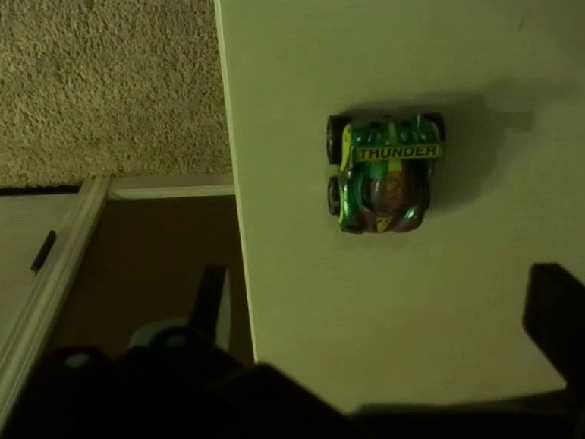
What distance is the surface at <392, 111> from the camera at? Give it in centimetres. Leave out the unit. 32.9
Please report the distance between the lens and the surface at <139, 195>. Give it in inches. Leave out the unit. 44.7
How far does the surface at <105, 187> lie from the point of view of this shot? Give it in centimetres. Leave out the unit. 114.6
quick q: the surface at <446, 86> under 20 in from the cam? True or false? true
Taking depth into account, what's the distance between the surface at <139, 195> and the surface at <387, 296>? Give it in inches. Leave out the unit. 32.6
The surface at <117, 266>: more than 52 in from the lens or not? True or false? false
